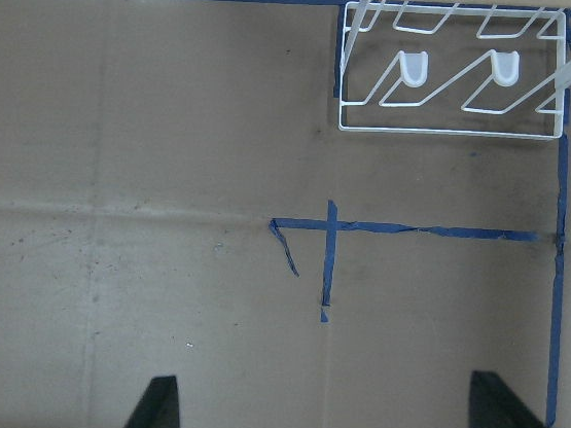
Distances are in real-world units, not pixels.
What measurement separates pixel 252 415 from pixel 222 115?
0.32 meters

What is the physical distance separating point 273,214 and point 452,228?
187mm

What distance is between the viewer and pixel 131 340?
1.652 feet

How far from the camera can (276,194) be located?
50.3 centimetres

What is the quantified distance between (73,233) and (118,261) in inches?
2.26

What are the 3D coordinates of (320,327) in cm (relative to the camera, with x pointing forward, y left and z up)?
(49.9, -3.6, -11.8)

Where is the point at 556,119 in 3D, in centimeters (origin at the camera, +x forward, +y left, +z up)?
(49.5, -28.1, 9.8)

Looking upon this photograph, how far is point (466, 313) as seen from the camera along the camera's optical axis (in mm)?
495

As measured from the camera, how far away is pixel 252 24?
507mm

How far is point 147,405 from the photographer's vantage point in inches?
4.98

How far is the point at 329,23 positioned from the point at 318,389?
1.261 feet

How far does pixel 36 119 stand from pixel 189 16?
19.7 centimetres

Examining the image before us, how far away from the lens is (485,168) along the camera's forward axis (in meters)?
0.50

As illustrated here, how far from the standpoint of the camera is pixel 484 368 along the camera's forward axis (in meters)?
0.49

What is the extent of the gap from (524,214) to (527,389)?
0.593 ft

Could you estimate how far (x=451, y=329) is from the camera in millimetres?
495

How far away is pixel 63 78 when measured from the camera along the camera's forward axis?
20.12 inches

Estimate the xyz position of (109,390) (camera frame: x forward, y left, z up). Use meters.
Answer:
(0.503, 0.185, -0.186)
